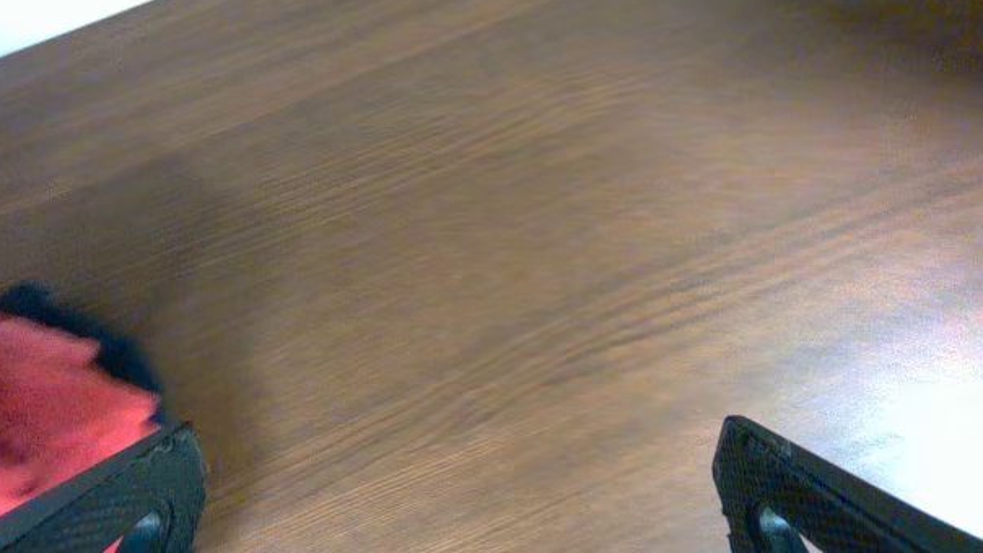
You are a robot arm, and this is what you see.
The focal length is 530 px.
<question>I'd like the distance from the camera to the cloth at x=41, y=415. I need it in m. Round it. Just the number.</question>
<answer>0.25</answer>
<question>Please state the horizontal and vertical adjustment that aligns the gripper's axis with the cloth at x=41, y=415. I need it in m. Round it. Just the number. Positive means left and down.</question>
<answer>(0.20, 0.10)</answer>
